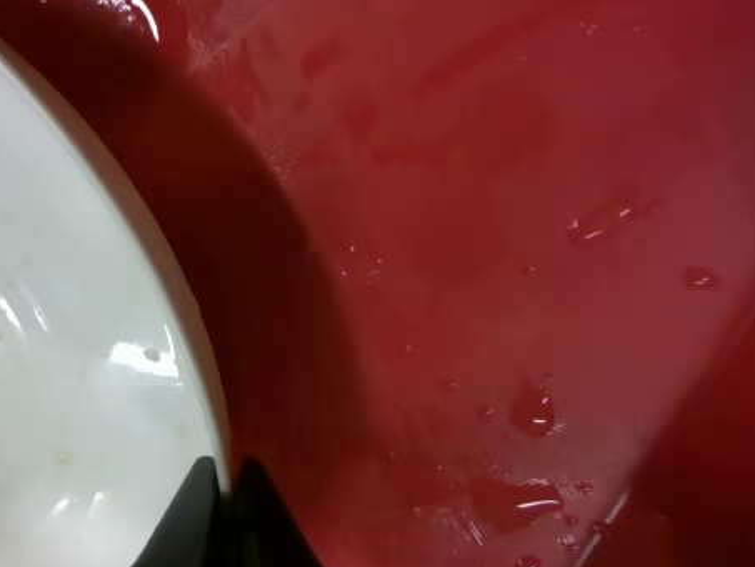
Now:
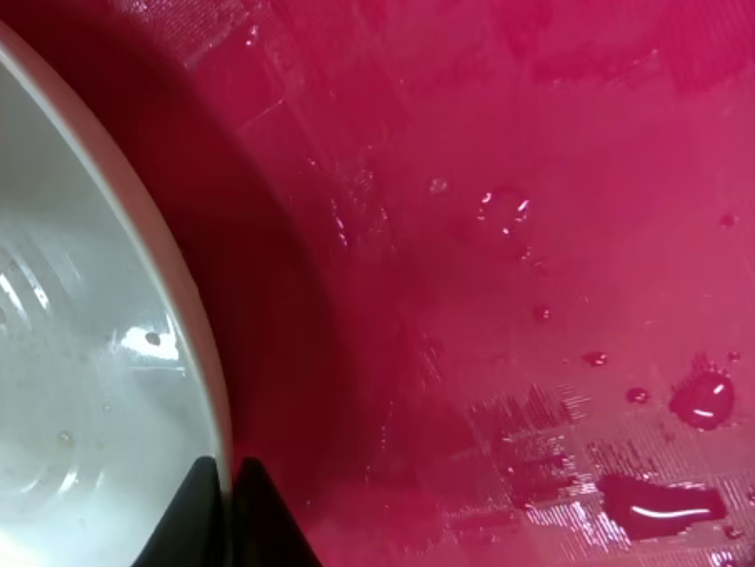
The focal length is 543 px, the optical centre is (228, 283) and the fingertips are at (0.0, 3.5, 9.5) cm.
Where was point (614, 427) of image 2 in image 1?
[471, 440]
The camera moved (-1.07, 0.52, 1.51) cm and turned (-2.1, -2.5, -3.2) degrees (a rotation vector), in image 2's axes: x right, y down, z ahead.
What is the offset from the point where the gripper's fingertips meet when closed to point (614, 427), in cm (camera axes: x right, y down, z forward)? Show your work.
Same point in image 1: (471, 440)
Lens distortion: small
With the camera's turn undone = (471, 440) rotated by (2.1, 2.5, 3.2) degrees = (489, 436)
Parallax in x = 489 - 614 = -125 px
Pixels from centre = 489 - 228 = 261 px
Depth = (focal length * move right - pixels from centre * move ahead) / parallax = (543 * (-1.07) - 261 * 1.51) / (-125) = (-581.01 - 394.11) / (-125) = -975.12 / (-125) = 7.8 cm
Right of the camera = (x - centre x) * depth / focal length = (614 - 228) * 7.8 / 543 = 5.5 cm
Down from the camera = (y - centre y) * depth / focal length = (427 - 283) * 7.8 / 543 = 2.1 cm
Offset = (right, down, depth) - fingertips = (5.5, 2.1, 7.8) - (0.0, 3.5, 9.5) = (5.5, -1.4, -1.7) cm
Between the fingers? no
